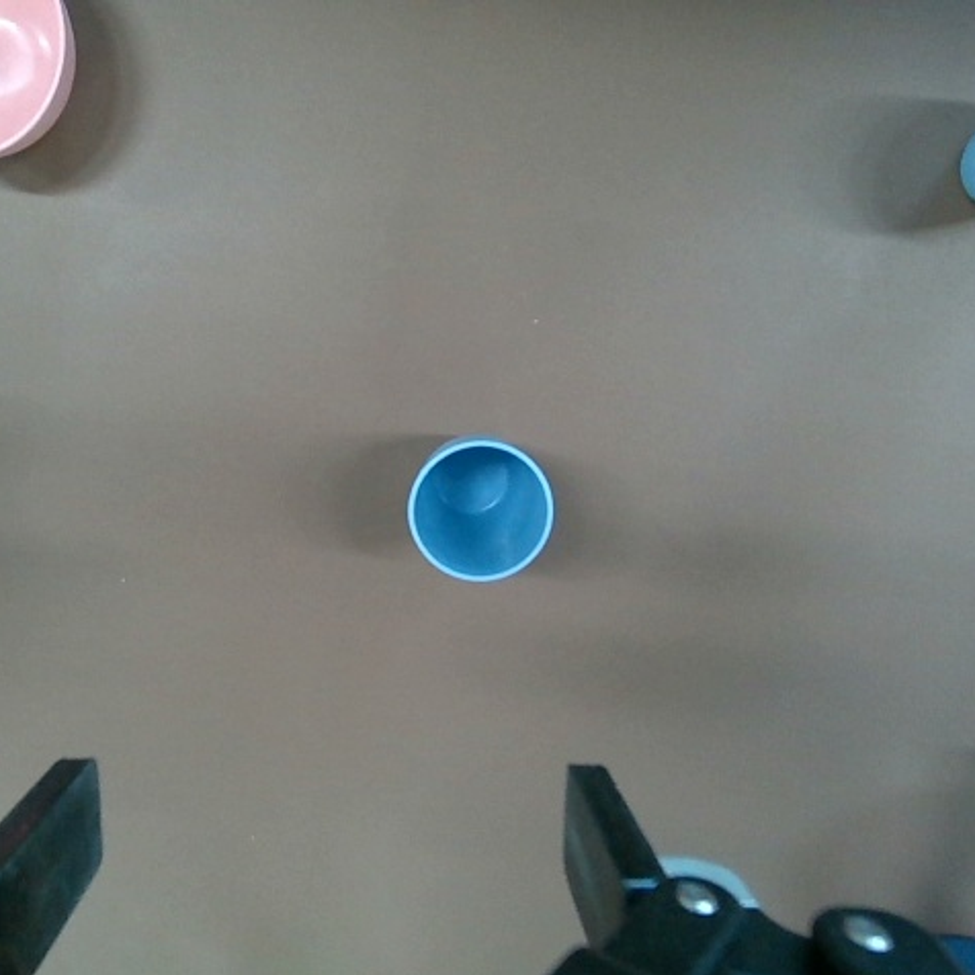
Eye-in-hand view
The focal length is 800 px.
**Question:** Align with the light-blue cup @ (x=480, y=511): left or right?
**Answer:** Right

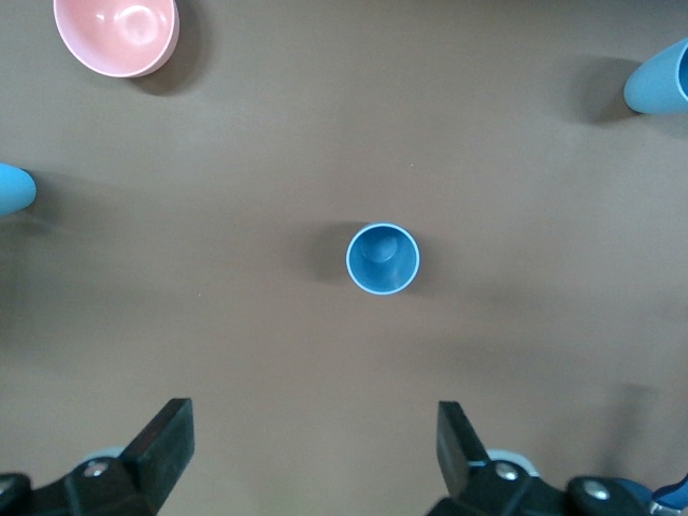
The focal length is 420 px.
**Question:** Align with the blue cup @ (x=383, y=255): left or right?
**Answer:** Right

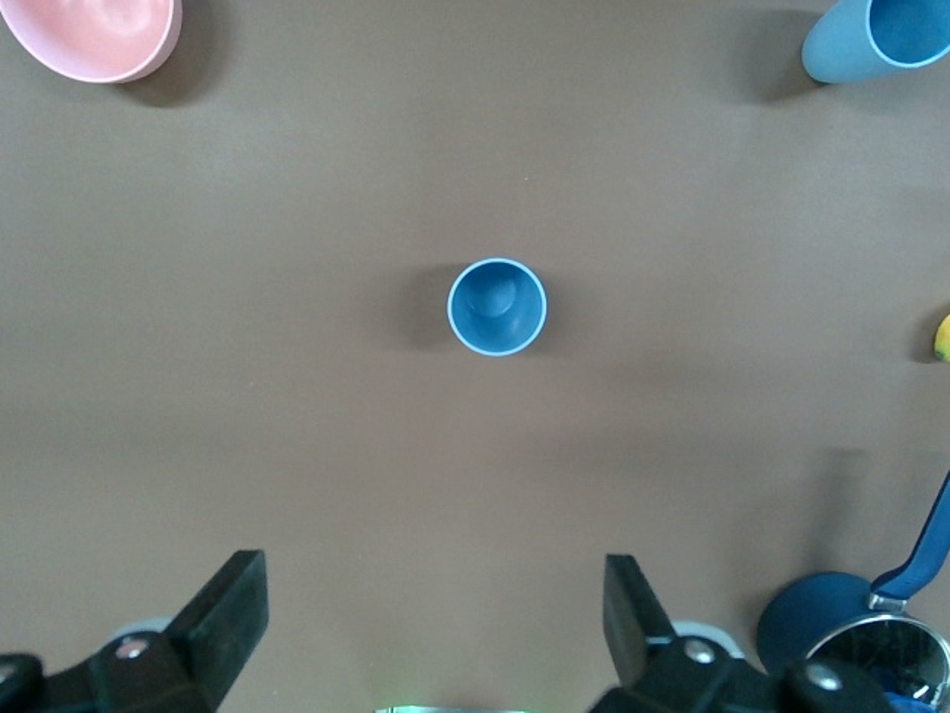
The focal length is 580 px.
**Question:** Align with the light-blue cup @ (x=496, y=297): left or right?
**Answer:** Right

